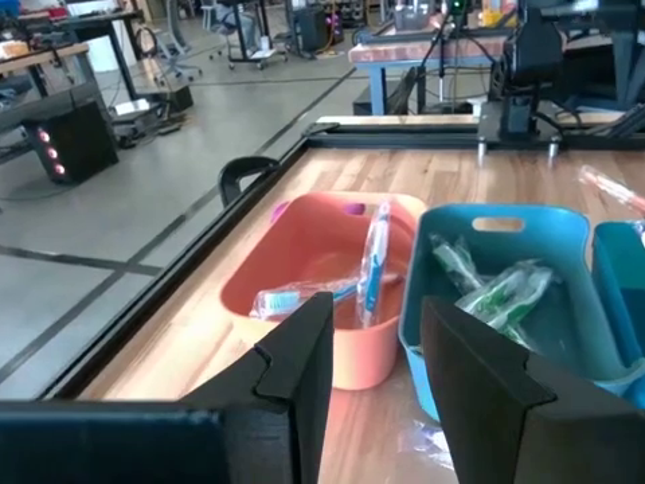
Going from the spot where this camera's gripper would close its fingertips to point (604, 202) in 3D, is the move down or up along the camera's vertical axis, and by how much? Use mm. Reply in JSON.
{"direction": "up", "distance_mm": 70}

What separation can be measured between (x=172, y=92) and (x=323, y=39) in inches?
89.97

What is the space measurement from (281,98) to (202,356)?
16.413 ft

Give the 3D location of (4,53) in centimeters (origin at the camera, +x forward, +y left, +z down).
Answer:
(327.1, 234.0, -139.1)

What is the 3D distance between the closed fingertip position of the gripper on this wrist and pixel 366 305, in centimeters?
27.9

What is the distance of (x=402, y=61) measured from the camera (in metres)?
1.767

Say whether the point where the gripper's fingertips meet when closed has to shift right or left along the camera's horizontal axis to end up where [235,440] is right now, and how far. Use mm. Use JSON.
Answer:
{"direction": "left", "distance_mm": 21}

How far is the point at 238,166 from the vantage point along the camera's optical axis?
69.5 centimetres

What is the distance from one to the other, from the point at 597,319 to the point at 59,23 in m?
4.473

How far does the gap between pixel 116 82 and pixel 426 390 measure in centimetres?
569.9

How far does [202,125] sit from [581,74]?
3.667 metres

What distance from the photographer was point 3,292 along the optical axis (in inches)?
92.85

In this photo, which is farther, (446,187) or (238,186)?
(238,186)

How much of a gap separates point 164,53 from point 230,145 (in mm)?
2602

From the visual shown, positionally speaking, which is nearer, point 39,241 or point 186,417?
point 186,417

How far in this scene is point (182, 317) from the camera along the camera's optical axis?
0.458m

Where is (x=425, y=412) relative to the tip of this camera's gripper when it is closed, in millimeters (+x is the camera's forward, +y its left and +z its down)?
(212, -63, 107)

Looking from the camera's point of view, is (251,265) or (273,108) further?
(273,108)

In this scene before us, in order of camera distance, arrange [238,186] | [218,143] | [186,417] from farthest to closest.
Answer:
[218,143]
[238,186]
[186,417]

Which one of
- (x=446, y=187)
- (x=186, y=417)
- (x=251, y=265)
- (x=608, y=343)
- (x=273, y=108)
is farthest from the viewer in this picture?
(x=273, y=108)

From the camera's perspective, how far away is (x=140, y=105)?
481.6cm

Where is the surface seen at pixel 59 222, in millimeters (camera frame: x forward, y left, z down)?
(3007, 1785, -132)

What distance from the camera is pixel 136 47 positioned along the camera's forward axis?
5.034 meters

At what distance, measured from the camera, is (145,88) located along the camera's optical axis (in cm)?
522.9

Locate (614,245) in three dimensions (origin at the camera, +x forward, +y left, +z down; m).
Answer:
(0.376, -0.262, 0.003)

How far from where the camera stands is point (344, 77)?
5.319 m

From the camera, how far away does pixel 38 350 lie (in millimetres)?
1916
